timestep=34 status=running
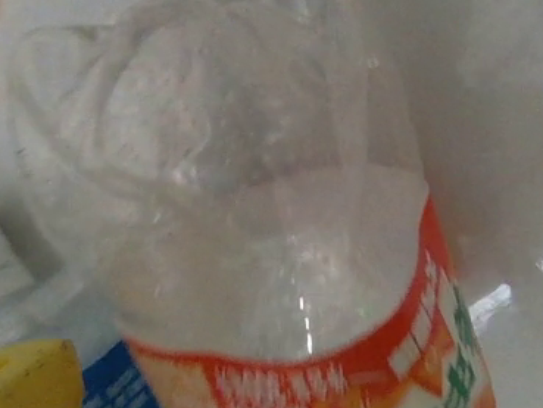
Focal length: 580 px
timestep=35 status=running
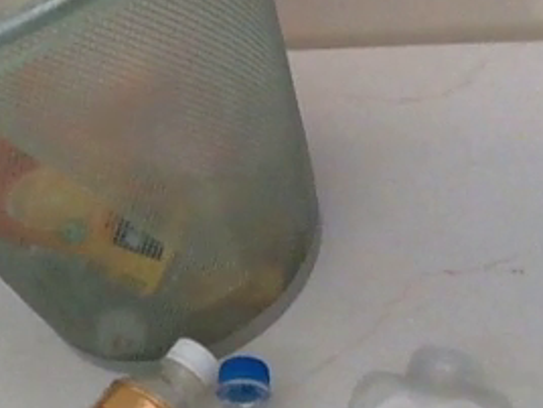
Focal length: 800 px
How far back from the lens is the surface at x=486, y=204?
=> About 54.0cm from the camera.
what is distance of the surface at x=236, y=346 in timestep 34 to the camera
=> Looks like 7.9cm.
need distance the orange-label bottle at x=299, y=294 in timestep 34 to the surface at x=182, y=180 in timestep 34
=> They're about 2.0cm apart.
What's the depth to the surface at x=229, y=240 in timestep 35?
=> Depth: 44.9cm.
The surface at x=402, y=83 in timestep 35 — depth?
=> Estimated at 64.5cm.
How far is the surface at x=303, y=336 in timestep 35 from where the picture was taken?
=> Maybe 50.8cm.
